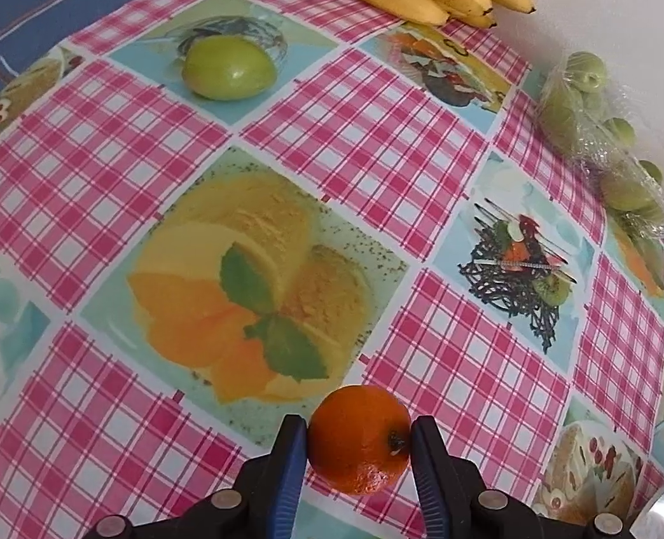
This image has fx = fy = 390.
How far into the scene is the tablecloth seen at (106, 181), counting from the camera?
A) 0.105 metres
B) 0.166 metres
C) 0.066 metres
B
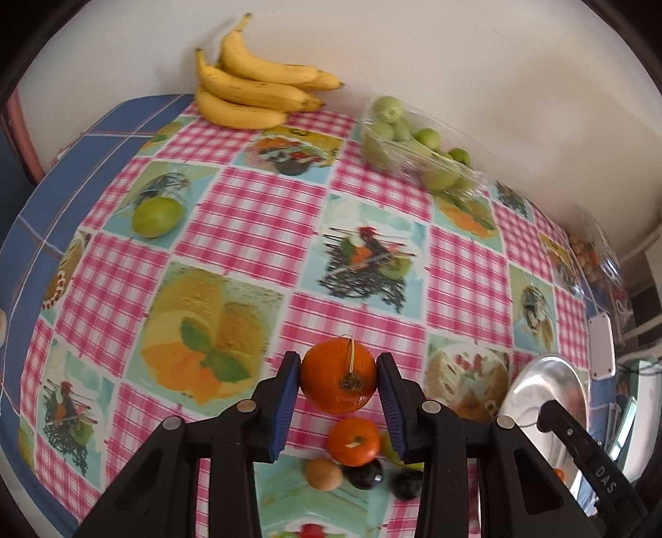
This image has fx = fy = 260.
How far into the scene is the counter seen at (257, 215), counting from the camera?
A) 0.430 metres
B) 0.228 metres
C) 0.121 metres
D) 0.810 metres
B
